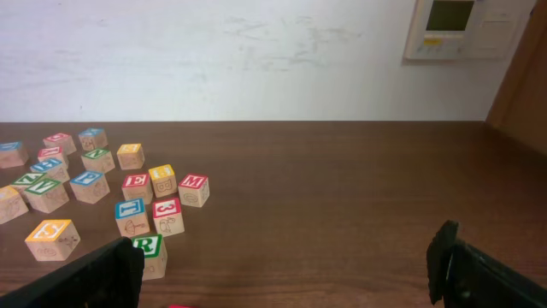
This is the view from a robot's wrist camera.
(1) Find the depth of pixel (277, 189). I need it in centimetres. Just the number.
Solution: 41.1
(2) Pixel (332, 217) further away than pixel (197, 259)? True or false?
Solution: true
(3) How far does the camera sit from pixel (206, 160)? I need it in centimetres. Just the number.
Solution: 47.9
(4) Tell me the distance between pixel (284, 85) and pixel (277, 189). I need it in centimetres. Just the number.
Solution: 27.6
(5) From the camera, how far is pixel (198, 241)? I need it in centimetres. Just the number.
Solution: 31.9
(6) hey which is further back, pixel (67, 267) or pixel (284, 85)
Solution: pixel (284, 85)
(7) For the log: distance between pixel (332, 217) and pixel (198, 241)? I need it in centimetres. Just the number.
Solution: 16.9
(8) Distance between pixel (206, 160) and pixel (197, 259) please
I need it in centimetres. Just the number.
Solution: 21.0
